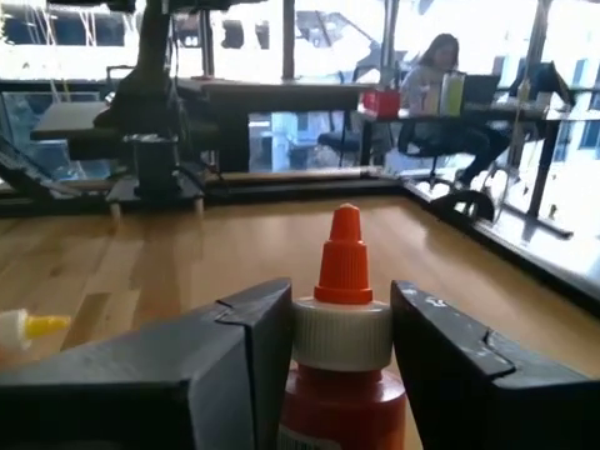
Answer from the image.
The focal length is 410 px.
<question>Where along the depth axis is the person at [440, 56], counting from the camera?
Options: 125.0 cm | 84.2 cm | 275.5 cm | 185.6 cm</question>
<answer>275.5 cm</answer>
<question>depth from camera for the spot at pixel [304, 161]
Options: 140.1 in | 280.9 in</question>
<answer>140.1 in</answer>
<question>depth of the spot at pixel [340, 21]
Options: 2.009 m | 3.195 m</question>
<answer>3.195 m</answer>
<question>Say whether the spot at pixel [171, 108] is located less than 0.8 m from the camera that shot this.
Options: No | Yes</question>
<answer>Yes</answer>
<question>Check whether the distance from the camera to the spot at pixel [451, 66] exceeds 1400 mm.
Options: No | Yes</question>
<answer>Yes</answer>
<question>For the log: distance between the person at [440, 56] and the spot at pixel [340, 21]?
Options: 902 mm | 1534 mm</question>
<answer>902 mm</answer>
